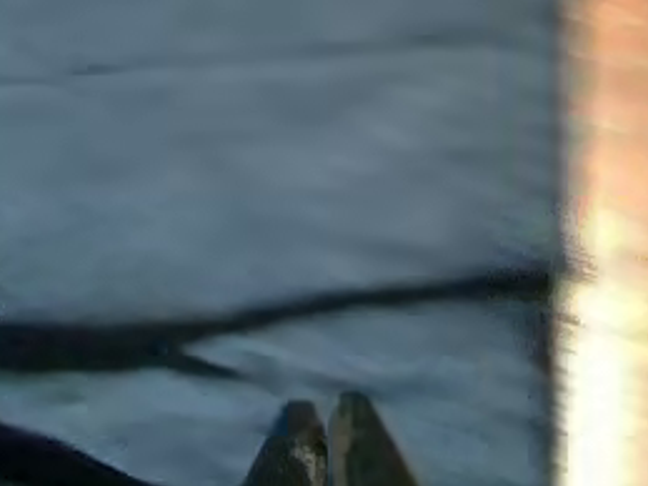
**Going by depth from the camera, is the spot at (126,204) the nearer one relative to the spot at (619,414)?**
No

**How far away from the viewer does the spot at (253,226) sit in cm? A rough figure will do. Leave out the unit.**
24

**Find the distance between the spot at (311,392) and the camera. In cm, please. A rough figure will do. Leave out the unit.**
25

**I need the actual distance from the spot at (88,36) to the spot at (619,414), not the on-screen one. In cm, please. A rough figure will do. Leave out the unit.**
18

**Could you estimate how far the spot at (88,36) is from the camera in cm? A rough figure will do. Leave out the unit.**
24

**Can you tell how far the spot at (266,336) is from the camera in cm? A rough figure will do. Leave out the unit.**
25

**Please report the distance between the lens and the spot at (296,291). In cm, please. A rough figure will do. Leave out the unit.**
24

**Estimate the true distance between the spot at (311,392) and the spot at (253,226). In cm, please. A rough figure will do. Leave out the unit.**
5

